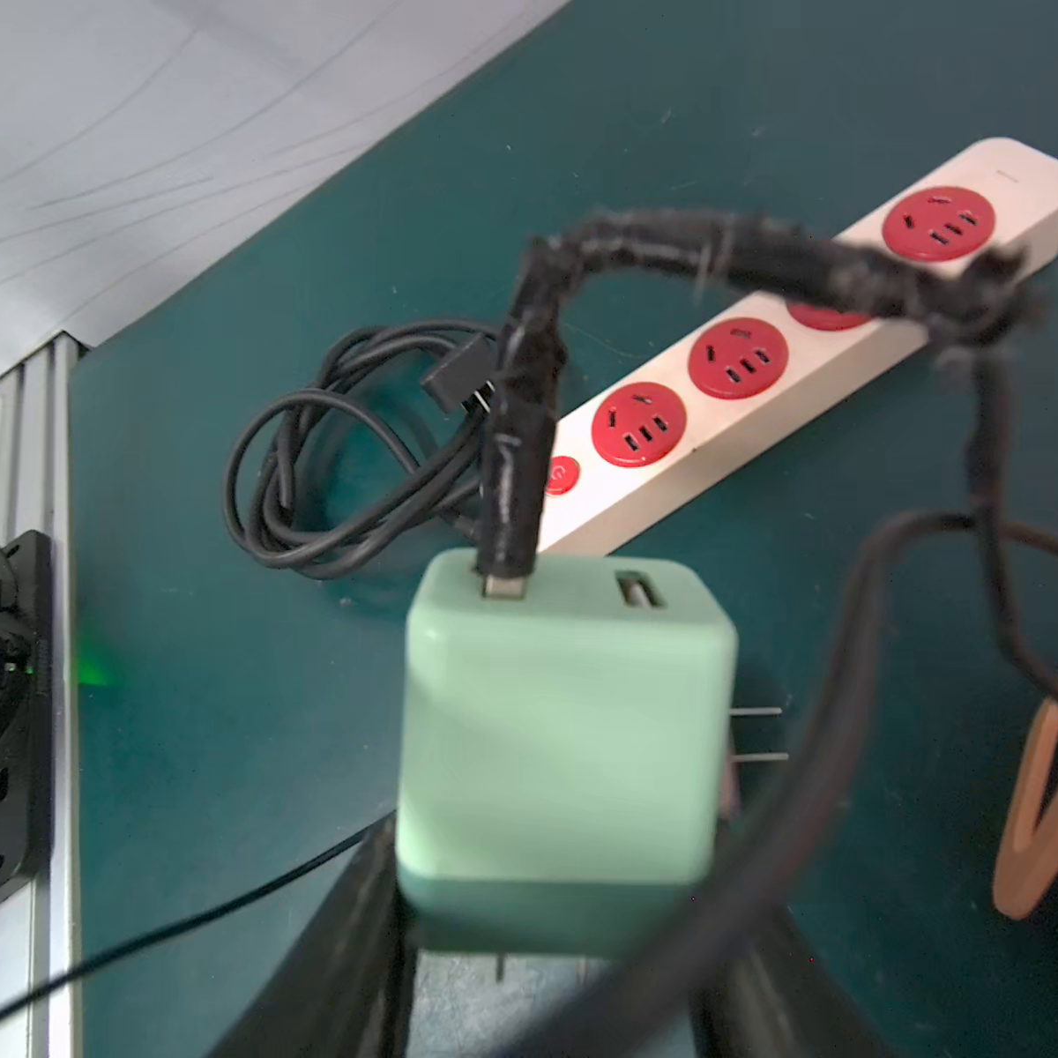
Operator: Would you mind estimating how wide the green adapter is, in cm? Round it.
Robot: about 4cm
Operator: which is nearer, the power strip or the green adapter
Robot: the green adapter
